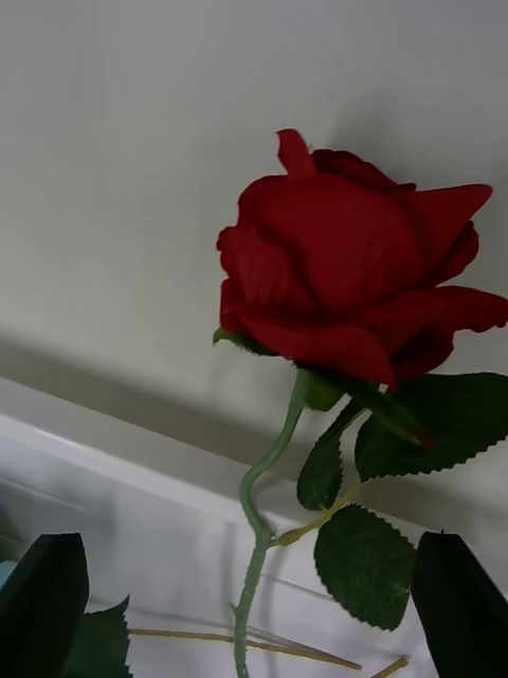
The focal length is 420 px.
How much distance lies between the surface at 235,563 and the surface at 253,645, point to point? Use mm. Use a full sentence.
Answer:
The segment joining the surface at 235,563 and the surface at 253,645 has a length of 68 millimeters.
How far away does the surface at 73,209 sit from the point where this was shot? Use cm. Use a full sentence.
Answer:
The estimated depth of the surface at 73,209 from the camera is 18.2 centimeters.
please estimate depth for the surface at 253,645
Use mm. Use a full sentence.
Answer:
From the viewpoint of this photo, the surface at 253,645 is 253 millimeters away.
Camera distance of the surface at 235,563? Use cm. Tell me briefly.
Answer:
The surface at 235,563 is at a depth of 23.0 centimeters.
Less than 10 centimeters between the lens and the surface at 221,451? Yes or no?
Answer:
No
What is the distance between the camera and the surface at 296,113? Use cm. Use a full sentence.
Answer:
The range from the camera to the surface at 296,113 is 15.3 centimeters.
